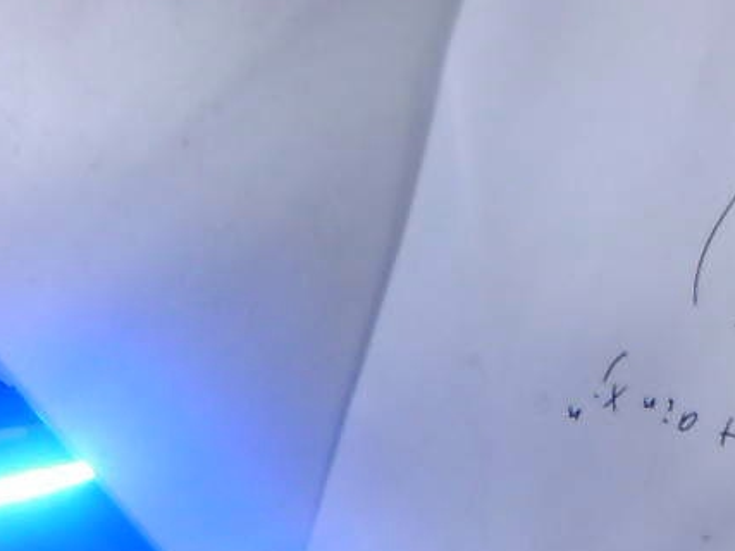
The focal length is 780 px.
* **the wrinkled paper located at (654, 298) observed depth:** 141 millimetres
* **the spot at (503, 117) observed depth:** 147 millimetres
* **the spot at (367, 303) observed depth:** 151 millimetres
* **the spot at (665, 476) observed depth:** 140 millimetres
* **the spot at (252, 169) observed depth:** 156 millimetres
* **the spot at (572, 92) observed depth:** 145 millimetres
